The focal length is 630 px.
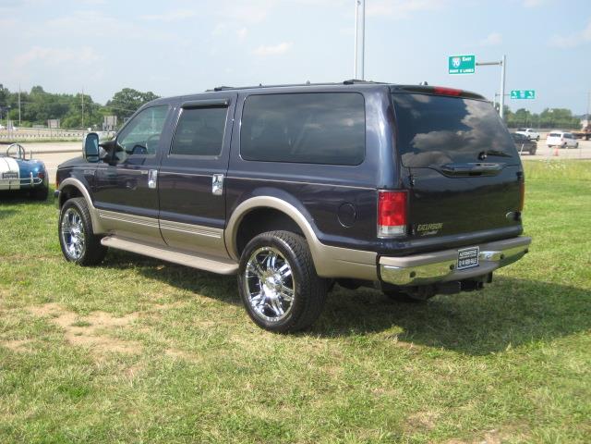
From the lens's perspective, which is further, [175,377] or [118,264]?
[118,264]

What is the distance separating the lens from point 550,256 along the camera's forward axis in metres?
7.64

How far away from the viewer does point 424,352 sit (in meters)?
4.59

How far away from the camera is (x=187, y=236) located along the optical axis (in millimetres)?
5703

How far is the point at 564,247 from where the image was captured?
26.8 feet

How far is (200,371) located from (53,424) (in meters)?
1.00

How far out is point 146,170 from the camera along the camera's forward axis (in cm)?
609

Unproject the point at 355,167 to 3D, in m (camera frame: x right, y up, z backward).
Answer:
(0.41, 0.38, -4.40)

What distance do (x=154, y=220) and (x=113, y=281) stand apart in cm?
93

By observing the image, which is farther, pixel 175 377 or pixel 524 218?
pixel 524 218

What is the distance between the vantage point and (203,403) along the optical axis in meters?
3.63

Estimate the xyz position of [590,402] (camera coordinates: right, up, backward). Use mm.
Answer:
(1737, -1063, -3723)

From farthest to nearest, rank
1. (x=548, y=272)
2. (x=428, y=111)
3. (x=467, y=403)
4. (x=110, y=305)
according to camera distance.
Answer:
(x=548, y=272) → (x=110, y=305) → (x=428, y=111) → (x=467, y=403)

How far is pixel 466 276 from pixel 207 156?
243 cm

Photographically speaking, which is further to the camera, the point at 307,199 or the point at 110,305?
the point at 110,305

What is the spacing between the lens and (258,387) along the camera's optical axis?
3.90 m

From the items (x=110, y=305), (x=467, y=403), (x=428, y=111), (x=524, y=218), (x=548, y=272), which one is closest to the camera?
(x=467, y=403)

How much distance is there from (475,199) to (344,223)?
1.06 m

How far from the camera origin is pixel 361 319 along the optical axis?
17.6 ft

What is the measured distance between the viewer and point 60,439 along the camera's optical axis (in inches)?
127

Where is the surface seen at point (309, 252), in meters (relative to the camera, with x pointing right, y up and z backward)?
(0.11, -0.23, -4.74)

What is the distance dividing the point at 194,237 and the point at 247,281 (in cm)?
79

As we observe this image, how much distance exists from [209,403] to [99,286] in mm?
3043
